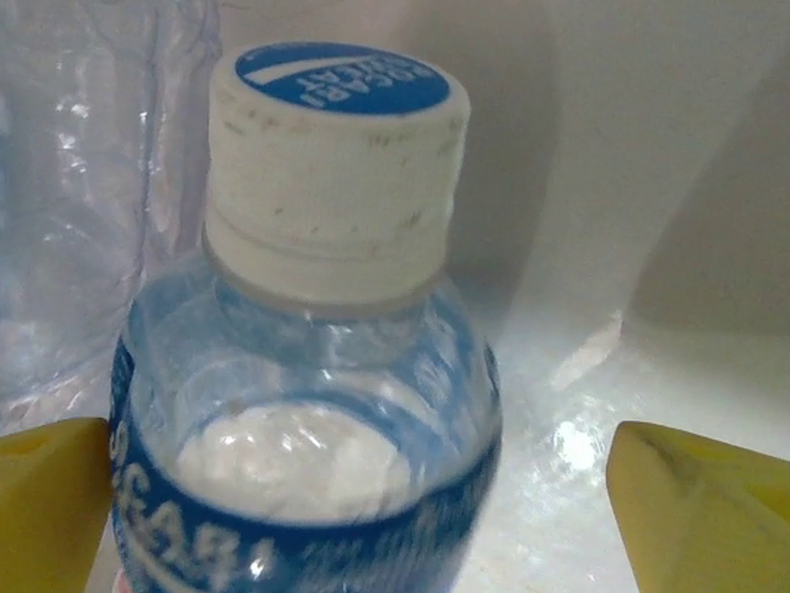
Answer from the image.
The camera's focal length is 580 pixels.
left/right shift for the white cap = 3 millimeters to the left
the Pocari Sweat bottle at (305, 441) distance from fingertips = 25 millimeters
viewer distance to the white cap = 67 millimeters
